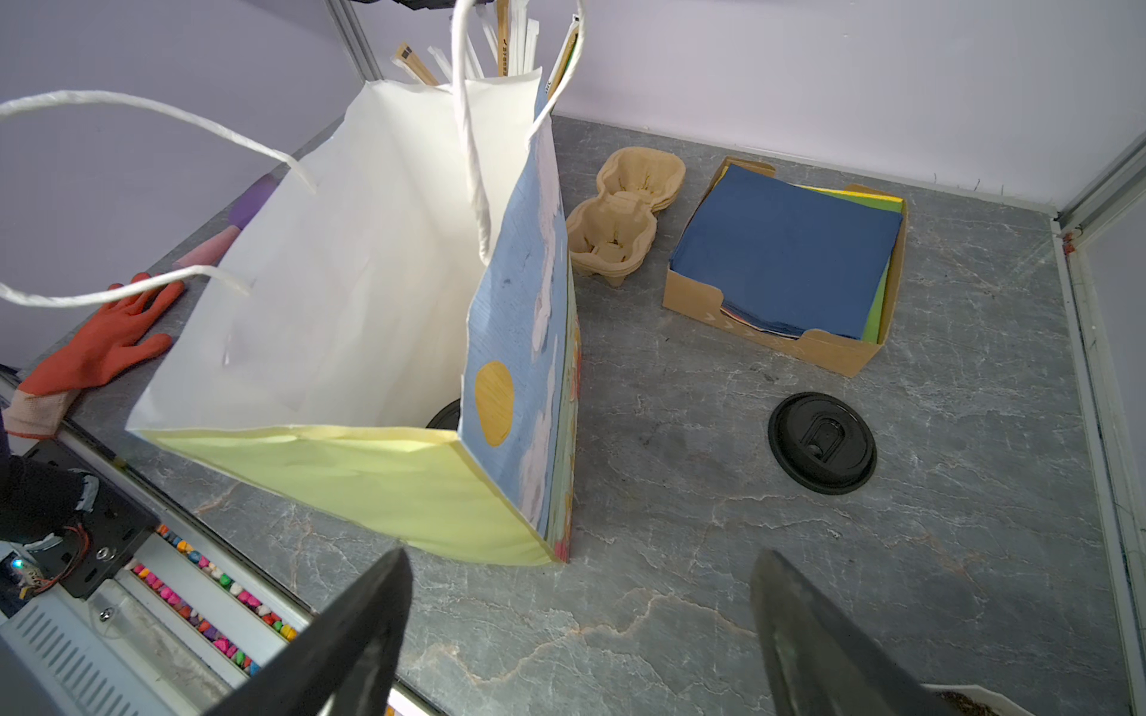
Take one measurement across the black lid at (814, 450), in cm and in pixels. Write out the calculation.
Real span ≈ 8.3 cm
Opposite edges: (789, 475), (854, 411)
Span in pixels = √((854 - 789)² + (475 - 411)²) = 91 px
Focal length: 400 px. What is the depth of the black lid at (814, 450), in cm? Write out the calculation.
Depth = focal length × real span / span in pixels = 400 × 8.3 / 91 = 36.5 cm
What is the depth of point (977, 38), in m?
0.449
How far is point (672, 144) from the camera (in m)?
0.634
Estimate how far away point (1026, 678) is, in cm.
28.0
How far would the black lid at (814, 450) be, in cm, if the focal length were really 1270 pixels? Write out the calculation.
Depth = focal length × real span / span in pixels = 1270 × 8.3 / 91 = 115.8 cm
